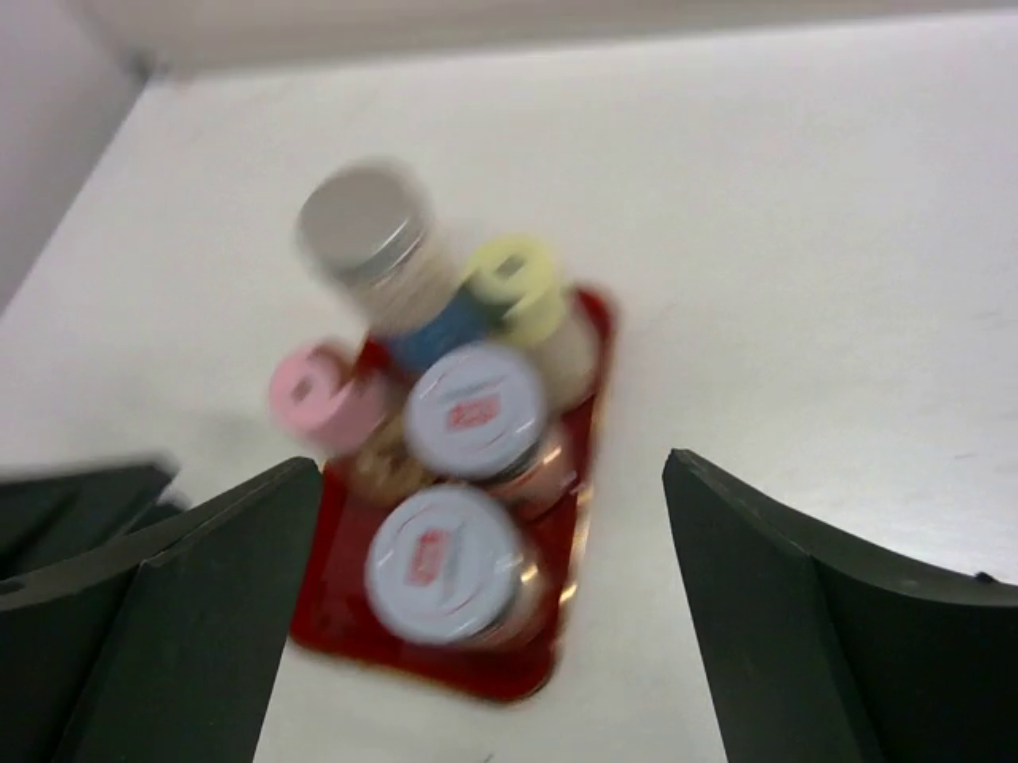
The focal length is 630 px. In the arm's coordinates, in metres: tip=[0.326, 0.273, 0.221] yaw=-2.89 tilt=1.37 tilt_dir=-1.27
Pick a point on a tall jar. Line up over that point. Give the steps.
Tall jar: at (369, 237)
Where the gripper would land: (609, 601)
Error right in the picture: about -0.069 m
Error up in the picture: about 0.129 m
Picture right, in the arm's axes = (cos(yaw), sin(yaw)) = (cos(-2.89), sin(-2.89)) = (-0.969, -0.249)
Picture up, in the arm's axes = (-sin(yaw), cos(yaw)) = (0.249, -0.969)
Move = error right * picture right + error up * picture up = -0.069 * (-0.969, -0.249) + 0.129 * (0.249, -0.969) = (0.099, -0.108) m
Target = tip + move = (0.326, 0.273) + (0.099, -0.108) = (0.425, 0.165) m
Length of the move = sqrt(0.099^2 + (-0.108)^2) = 0.147 m
Lined up before the move (within 0.02 m)? 0.147 >= 0.02, so no
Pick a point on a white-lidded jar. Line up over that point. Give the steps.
White-lidded jar: at (454, 579)
Where the gripper would land: (609, 601)
Error right in the picture: about -0.049 m
Error up in the picture: about -0.004 m
Picture right, in the arm's axes = (cos(yaw), sin(yaw)) = (cos(-2.89), sin(-2.89)) = (-0.969, -0.249)
Picture up, in the arm's axes = (-sin(yaw), cos(yaw)) = (0.249, -0.969)
Move = error right * picture right + error up * picture up = -0.049 * (-0.969, -0.249) + (-0.004) * (0.249, -0.969) = (0.046, 0.016) m
Target = tip + move = (0.326, 0.273) + (0.046, 0.016) = (0.372, 0.289) m
Length of the move = sqrt(0.046^2 + 0.016^2) = 0.049 m
Lined up before the move (within 0.02 m)? 0.049 >= 0.02, so no
